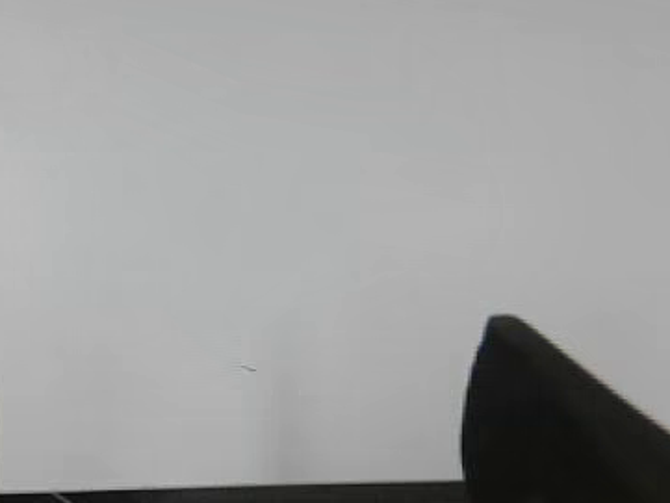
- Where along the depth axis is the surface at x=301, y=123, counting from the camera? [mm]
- Approx. 299 mm.
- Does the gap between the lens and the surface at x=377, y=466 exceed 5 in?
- Yep.
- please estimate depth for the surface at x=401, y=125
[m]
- Approx. 0.30 m.
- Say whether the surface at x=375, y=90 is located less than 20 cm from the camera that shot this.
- Nope.
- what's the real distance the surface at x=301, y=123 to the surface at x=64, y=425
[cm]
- Approx. 12 cm.
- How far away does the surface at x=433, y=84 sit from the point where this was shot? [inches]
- Approx. 12 in.
